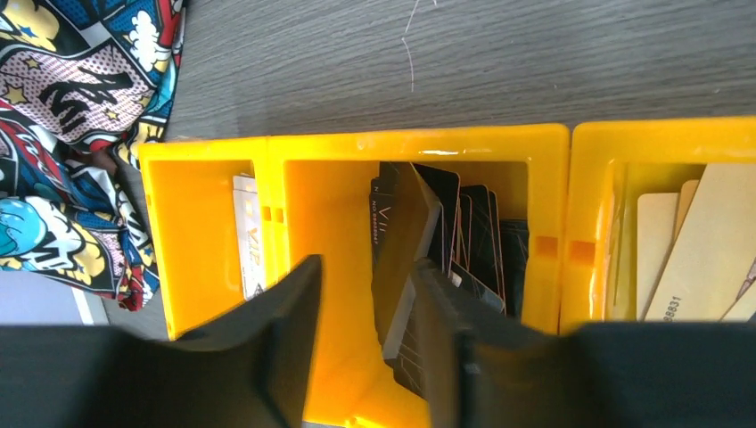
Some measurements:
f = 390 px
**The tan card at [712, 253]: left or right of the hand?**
right

